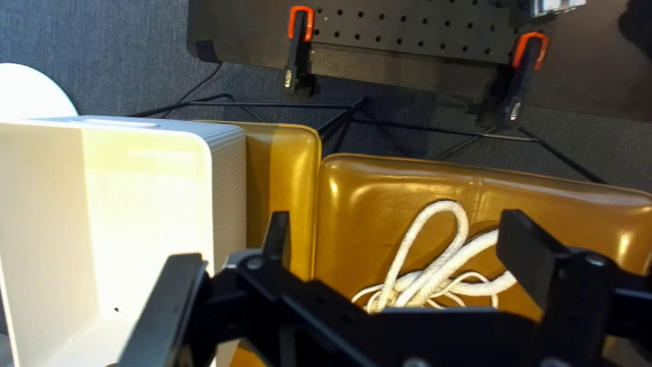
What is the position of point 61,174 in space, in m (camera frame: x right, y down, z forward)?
(-0.400, -0.013, 0.582)

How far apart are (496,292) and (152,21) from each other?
54.20 inches

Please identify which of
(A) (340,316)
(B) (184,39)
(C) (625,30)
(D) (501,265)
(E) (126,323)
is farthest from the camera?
(B) (184,39)

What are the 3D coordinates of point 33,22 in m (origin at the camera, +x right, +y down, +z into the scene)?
(-1.088, -0.599, 1.437)

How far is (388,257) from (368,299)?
0.253ft

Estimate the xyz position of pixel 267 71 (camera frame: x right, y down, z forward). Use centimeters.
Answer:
(-19.9, -38.3, 131.7)

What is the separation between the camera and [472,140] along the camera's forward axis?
1220 millimetres

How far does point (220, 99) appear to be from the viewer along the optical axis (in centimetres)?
136.2

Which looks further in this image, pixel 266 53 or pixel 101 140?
pixel 101 140

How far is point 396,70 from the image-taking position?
487 millimetres

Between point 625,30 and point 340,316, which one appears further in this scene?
point 625,30

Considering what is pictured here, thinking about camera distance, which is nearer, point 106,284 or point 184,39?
point 106,284

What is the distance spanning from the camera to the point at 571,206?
517mm

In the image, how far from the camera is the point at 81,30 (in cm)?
141.1

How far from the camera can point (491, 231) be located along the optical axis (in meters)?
0.544

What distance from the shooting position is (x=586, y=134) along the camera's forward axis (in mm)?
1193

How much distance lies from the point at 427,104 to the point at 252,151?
0.830 meters

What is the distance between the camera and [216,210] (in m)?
0.451

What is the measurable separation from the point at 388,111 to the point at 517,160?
438 mm

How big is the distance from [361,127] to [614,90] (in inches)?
33.95

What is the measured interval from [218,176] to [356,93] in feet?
2.909

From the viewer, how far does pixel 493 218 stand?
54.1 centimetres

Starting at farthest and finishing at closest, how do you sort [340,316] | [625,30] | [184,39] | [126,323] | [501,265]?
[184,39] > [126,323] > [501,265] > [625,30] > [340,316]
